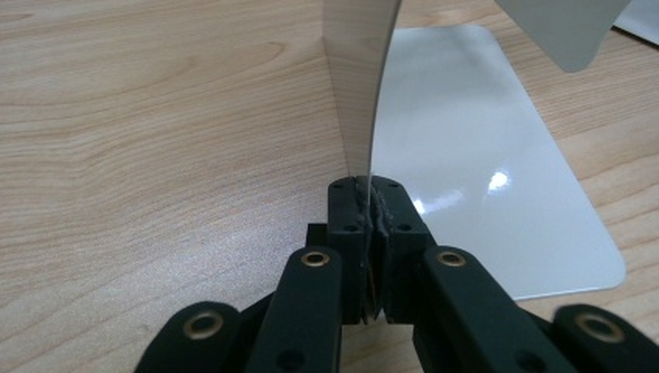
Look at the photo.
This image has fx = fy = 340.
Q: Assess if the spot at pixel (137, 101) is at a larger distance from the camera than the spot at pixel (421, 48). (yes/no)
A: no
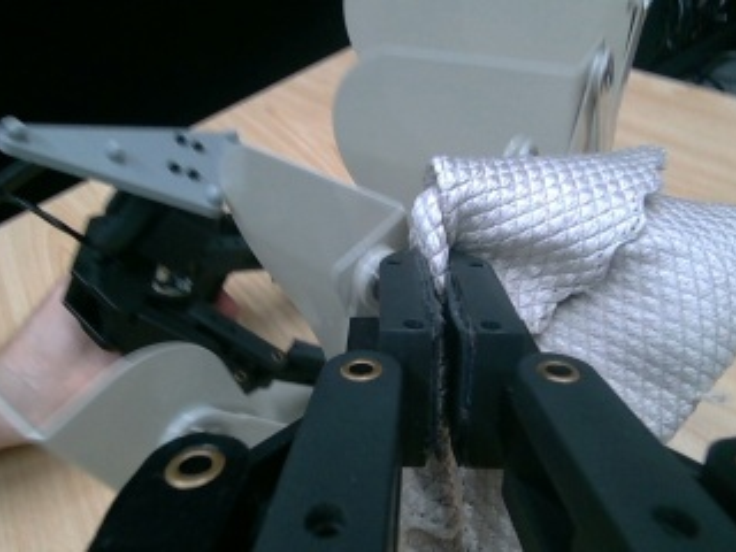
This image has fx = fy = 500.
Q: Assess if the spot at pixel (601, 332) is at a larger distance from the camera than the spot at pixel (716, 415). (yes/no)
A: no
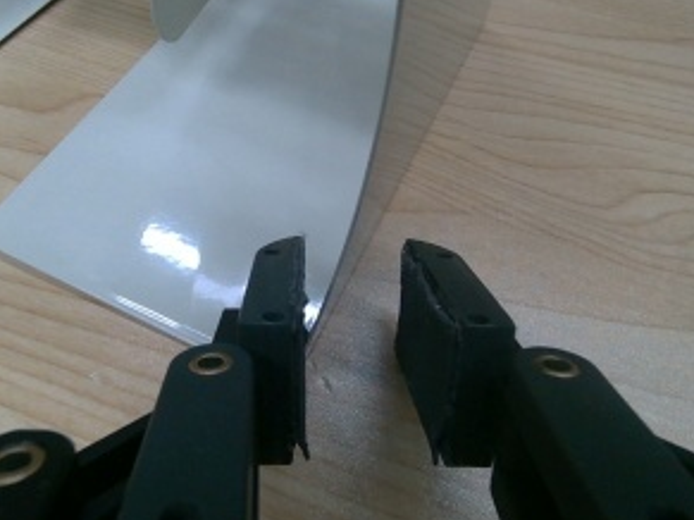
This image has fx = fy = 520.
Q: Assess if the spot at pixel (98, 8) is at a larger distance from the camera than the spot at pixel (194, 175). (yes/no)
A: yes
